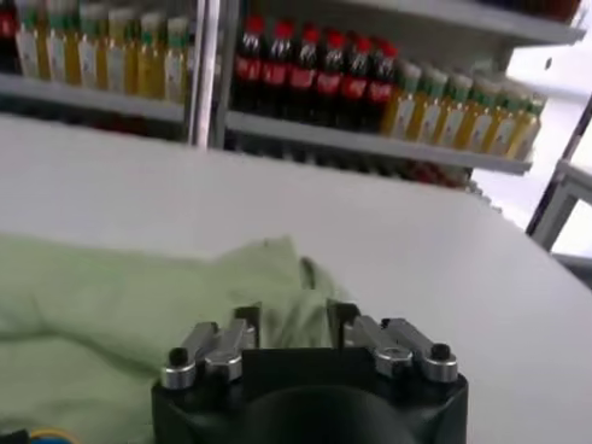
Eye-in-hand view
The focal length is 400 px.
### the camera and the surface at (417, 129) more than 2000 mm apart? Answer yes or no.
No.

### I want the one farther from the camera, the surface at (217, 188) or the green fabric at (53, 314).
surface at (217, 188)

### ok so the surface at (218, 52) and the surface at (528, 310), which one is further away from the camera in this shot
surface at (218, 52)

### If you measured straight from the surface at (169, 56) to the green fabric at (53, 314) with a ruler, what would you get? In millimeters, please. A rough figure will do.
919

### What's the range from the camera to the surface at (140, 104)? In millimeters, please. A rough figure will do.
1026

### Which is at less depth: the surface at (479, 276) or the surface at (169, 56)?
surface at (479, 276)

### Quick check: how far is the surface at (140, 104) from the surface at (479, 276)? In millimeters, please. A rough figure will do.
928

